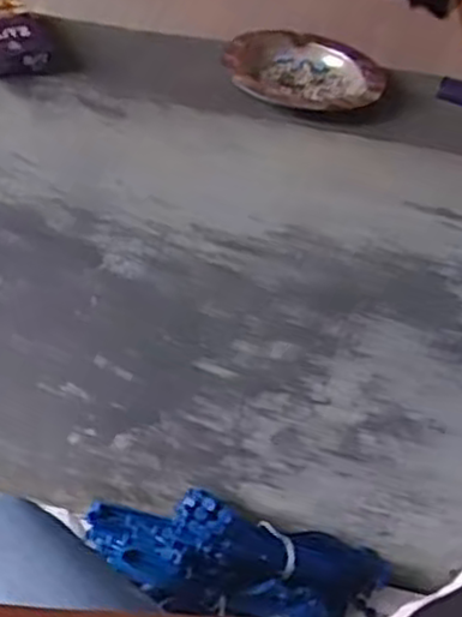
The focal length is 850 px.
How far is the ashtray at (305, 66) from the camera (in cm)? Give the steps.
Edges: (222, 60), (387, 83)
True span ≈ 12.7 cm
Apparent span = √((387 − 222)² + (83 − 60)²) = 167 px
Distance = focal length × true span / apparent span = 850 × 12.7 / 167 = 64.6 cm
